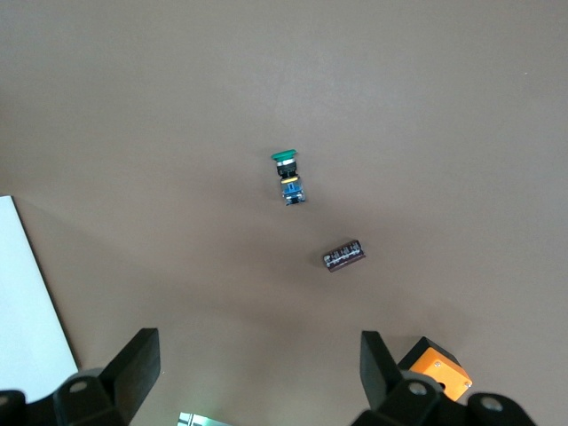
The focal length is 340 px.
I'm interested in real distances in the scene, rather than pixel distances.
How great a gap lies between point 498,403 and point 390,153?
461 millimetres

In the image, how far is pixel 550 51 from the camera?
475mm

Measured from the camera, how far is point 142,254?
23.06 inches

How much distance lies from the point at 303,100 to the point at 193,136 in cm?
17.7

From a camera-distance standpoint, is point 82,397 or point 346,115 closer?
point 82,397

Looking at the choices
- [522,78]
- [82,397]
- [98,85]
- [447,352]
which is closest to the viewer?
[82,397]

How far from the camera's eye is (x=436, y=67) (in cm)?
49.0

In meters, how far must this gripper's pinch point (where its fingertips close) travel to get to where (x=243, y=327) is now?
0.467

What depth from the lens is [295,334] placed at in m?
0.601

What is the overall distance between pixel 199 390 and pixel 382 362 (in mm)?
624

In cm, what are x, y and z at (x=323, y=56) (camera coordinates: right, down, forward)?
(5.4, -22.9, 49.6)

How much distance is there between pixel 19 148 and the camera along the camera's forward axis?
0.557 meters

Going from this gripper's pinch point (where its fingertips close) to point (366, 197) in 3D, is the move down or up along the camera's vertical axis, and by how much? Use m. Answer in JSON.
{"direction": "up", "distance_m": 0.086}

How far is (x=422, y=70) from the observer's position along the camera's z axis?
0.492 metres

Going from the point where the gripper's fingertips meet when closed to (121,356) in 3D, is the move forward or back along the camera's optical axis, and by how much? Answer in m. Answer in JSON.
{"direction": "back", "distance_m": 0.041}

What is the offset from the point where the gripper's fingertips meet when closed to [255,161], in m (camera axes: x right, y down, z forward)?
(-0.038, -0.143, 0.374)

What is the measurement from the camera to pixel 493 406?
95mm

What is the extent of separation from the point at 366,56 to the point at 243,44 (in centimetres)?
18.0

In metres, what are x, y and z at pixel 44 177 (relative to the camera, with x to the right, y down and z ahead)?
(-0.401, -0.062, 0.565)

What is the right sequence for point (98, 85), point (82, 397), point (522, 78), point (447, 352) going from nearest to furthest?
point (82, 397), point (522, 78), point (98, 85), point (447, 352)

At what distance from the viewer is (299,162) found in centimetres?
53.4

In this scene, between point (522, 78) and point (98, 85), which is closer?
point (522, 78)

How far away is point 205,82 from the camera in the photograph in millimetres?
515

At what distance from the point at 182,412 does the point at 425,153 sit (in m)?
0.641

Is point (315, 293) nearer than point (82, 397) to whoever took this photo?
No

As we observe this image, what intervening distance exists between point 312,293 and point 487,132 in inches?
14.47

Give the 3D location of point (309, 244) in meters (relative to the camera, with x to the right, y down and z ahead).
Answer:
(0.038, 0.049, 0.563)
